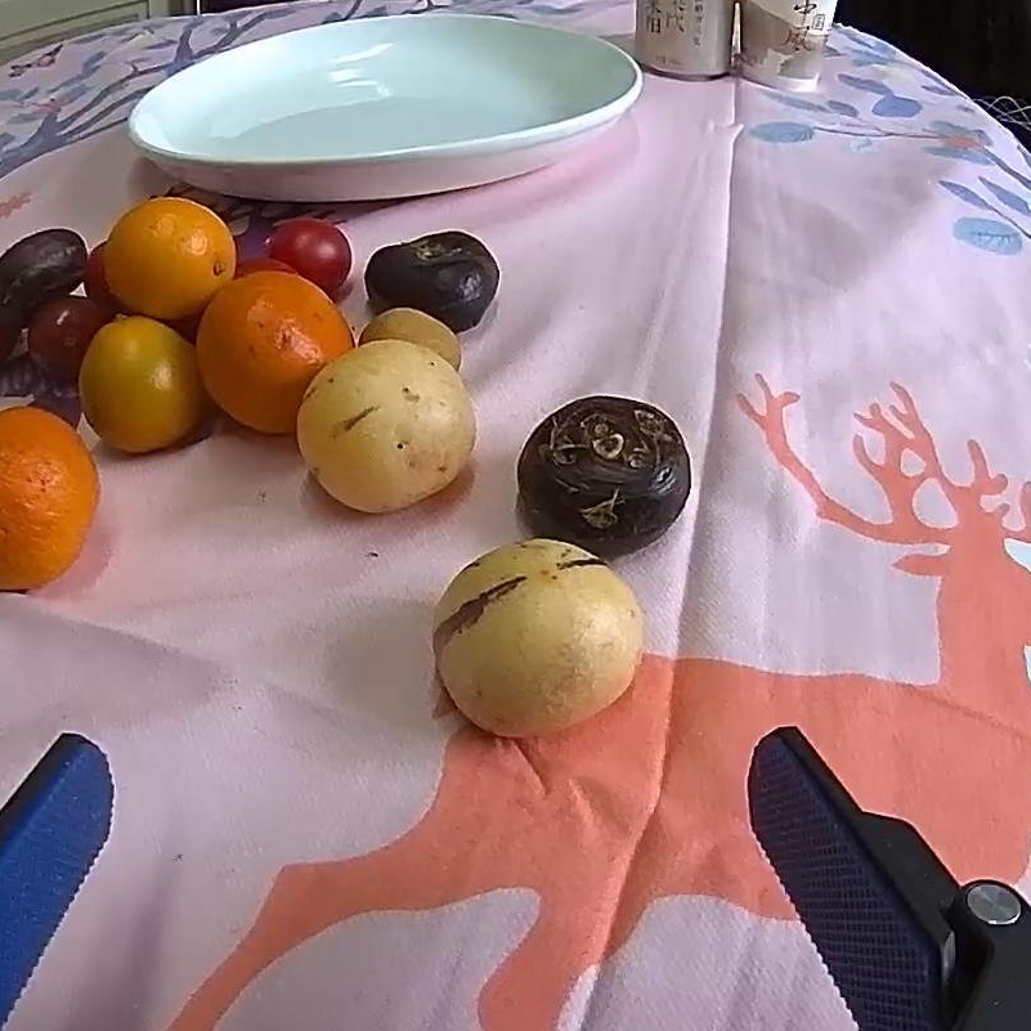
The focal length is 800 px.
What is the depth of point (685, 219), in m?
0.295
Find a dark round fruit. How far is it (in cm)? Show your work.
Pixel: (601, 476)
Edge pixels: (524, 446), (686, 502)
Apparent span = √((686 - 524)² + (502 - 446)²) = 171 px
Actual span ≈ 4.0 cm
Depth = focal length × actual span / apparent span = 800 × 4.0 / 171 = 18.7 cm
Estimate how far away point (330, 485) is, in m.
0.189
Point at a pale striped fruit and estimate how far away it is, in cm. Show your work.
Pixel: (537, 637)
Edge pixels: (438, 680), (633, 593)
Apparent span = √((633 - 438)² + (680 - 593)²) = 214 px
Actual span ≈ 4.0 cm
Depth = focal length × actual span / apparent span = 800 × 4.0 / 214 = 15.0 cm
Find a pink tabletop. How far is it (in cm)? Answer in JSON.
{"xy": [882, 258], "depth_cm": 26.2}
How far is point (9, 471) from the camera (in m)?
0.167
